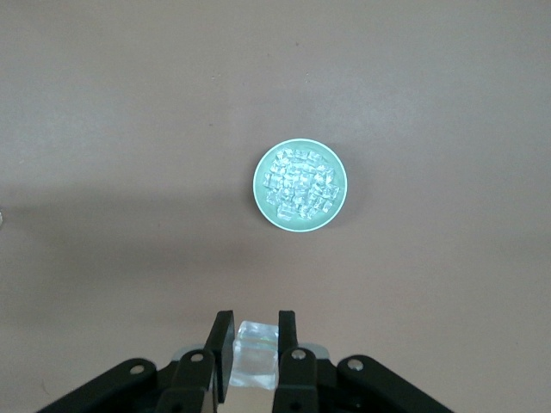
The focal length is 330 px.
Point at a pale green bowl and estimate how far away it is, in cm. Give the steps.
Position in the image: (297, 224)
Edges: (253, 185), (346, 185)
Size in pixels = 346 - 253 = 93 px
Actual size: about 13.6 cm
Distance from the camera = focal length * actual size / size in pixels = 330 * 13.6 / 93 = 48.3 cm
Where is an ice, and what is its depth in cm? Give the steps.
Position in the image: (255, 343)
Edges: (252, 387), (258, 323)
Size in pixels = sqrt((258 - 252)^2 + (387 - 323)^2) = 64 px
Actual size: about 3.0 cm
Distance from the camera = focal length * actual size / size in pixels = 330 * 3.0 / 64 = 15.5 cm
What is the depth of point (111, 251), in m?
0.564
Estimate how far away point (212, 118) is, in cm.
51.8
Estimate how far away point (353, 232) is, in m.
0.540
